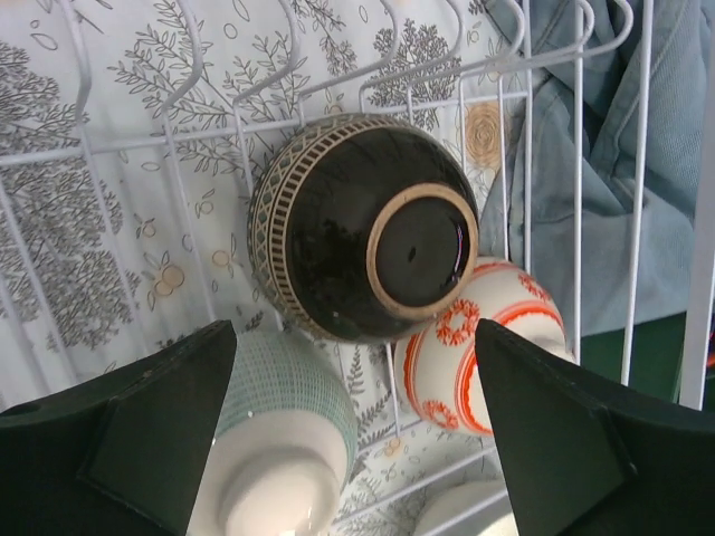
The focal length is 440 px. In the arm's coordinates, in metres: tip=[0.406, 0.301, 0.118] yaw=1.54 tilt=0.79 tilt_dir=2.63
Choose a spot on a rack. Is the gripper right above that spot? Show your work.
Rack: at (63, 374)
Where the gripper would land: (320, 306)
Gap right in the image: about -0.104 m
Gap up in the image: about -0.038 m
Image right, in the arm's axes = (cos(yaw), sin(yaw)) = (cos(1.54), sin(1.54)) = (0.031, 1.000)
Image up, in the arm's axes = (-sin(yaw), cos(yaw)) = (-1.000, 0.031)
Move = gap right * image right + gap up * image up = -0.104 * (0.031, 1.000) + (-0.038) * (-1.000, 0.031) = (0.035, -0.105) m
New position = tip + move = (0.406, 0.301) + (0.035, -0.105) = (0.441, 0.196) m
Length of the move = sqrt(0.035^2 + (-0.105)^2) = 0.111 m
Lined up (within 0.02 m)? 0.111 >= 0.02, so no
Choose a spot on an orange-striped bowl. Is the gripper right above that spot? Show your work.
Orange-striped bowl: at (436, 362)
Where the gripper would land: (320, 306)
Gap right in the image: about 0.072 m
Gap up in the image: about -0.044 m
Image right, in the arm's axes = (cos(yaw), sin(yaw)) = (cos(1.54), sin(1.54)) = (0.031, 1.000)
Image up, in the arm's axes = (-sin(yaw), cos(yaw)) = (-1.000, 0.031)
Move = gap right * image right + gap up * image up = 0.072 * (0.031, 1.000) + (-0.044) * (-1.000, 0.031) = (0.046, 0.071) m
New position = tip + move = (0.406, 0.301) + (0.046, 0.071) = (0.452, 0.372) m
Length of the move = sqrt(0.046^2 + 0.071^2) = 0.085 m
Lined up (within 0.02 m)? 0.085 >= 0.02, so no
